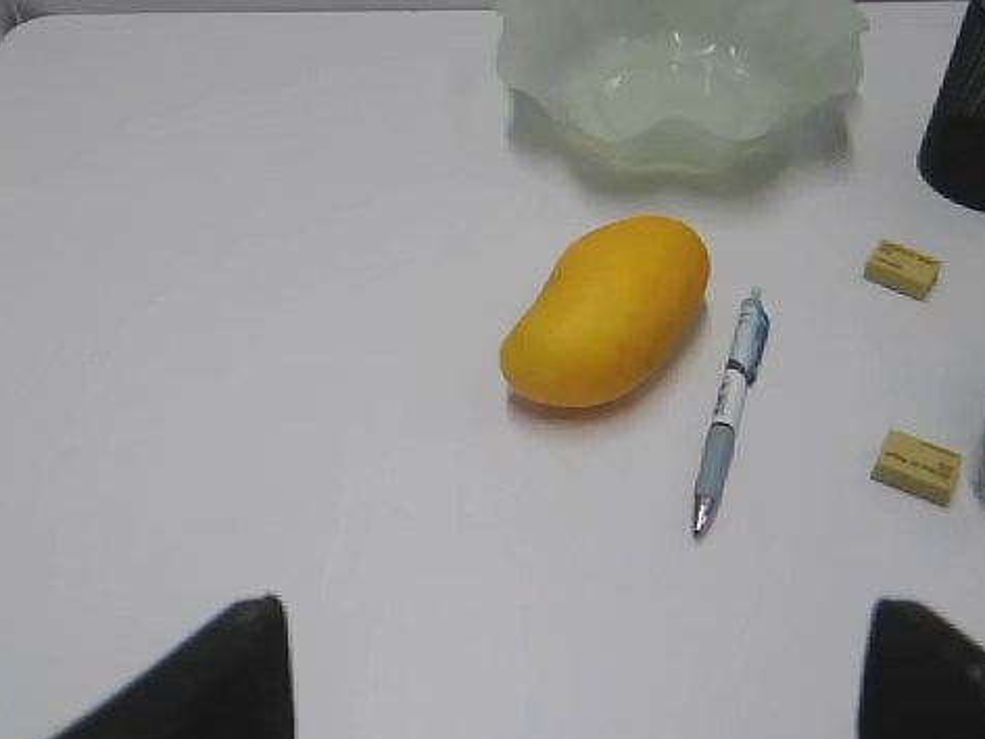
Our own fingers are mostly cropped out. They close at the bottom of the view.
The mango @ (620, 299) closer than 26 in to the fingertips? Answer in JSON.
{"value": true}

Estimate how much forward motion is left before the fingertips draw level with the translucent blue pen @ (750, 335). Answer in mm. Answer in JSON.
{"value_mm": 363}

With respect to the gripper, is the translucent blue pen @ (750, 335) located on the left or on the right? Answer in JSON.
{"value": "right"}

